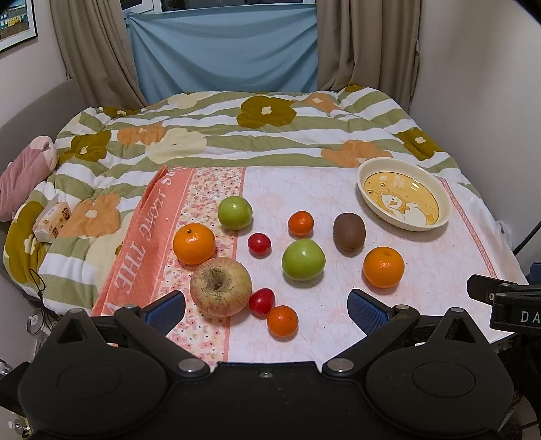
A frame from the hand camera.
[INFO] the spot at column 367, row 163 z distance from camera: 458 mm.
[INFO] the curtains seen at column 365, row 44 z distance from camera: 977 mm.
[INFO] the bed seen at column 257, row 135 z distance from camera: 924 mm.
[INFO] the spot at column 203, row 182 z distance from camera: 482 mm.
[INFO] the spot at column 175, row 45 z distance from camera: 1149 mm.
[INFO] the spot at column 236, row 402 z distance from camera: 48 mm.
